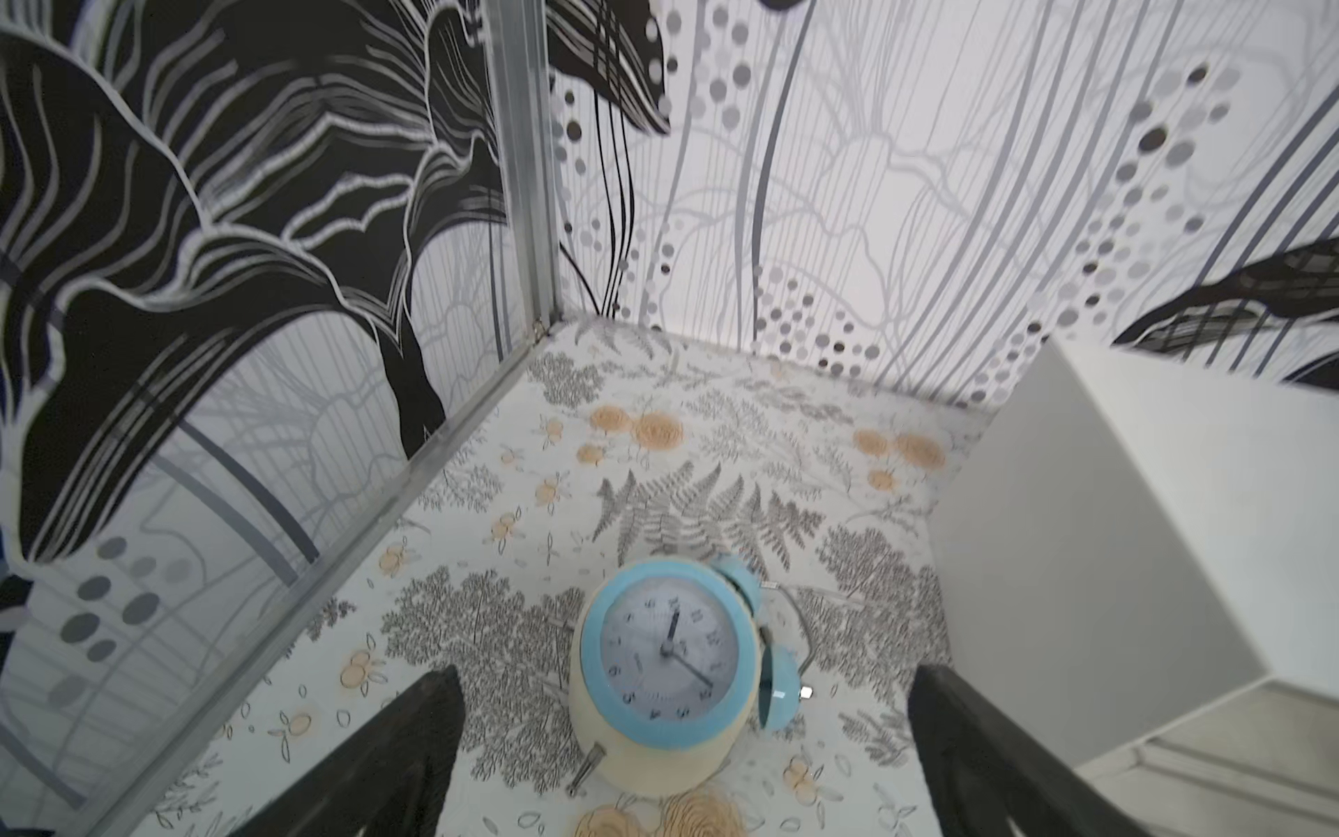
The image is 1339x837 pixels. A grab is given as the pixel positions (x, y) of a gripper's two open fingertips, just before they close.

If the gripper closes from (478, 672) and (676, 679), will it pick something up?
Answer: No

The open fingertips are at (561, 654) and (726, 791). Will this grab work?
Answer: Yes

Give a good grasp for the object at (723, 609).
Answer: [[560, 709], [759, 707]]

